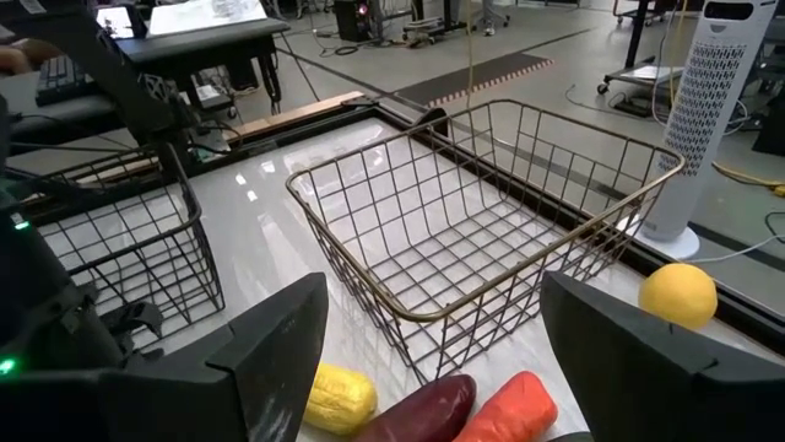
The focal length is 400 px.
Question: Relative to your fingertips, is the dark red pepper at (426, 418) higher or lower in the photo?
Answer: lower

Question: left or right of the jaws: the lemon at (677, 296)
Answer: right

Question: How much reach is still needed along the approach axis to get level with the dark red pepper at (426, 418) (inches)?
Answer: 4.6 in

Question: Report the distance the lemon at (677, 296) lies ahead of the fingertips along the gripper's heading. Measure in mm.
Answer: 184 mm

